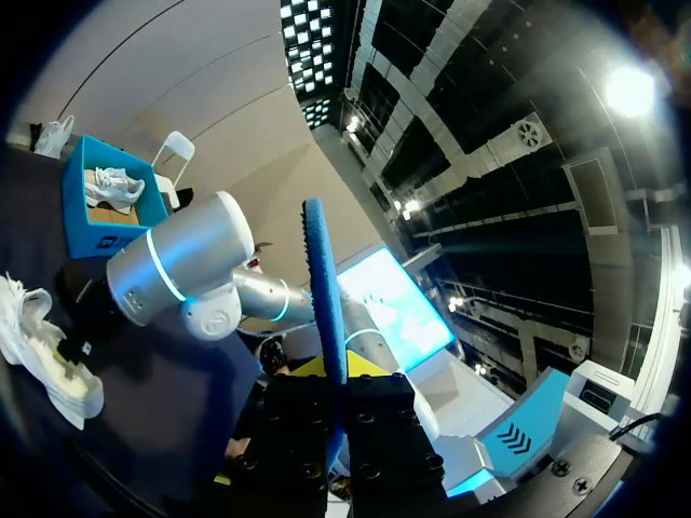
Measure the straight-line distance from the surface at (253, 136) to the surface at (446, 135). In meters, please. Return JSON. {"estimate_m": 4.809}
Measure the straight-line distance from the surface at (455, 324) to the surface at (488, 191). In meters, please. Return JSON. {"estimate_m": 5.348}
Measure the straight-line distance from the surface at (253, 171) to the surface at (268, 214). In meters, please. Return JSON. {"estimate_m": 0.593}
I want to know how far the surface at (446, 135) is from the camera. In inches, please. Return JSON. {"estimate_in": 184.8}
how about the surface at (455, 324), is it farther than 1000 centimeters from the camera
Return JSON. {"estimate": false}
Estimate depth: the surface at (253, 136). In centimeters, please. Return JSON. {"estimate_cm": 209.3}
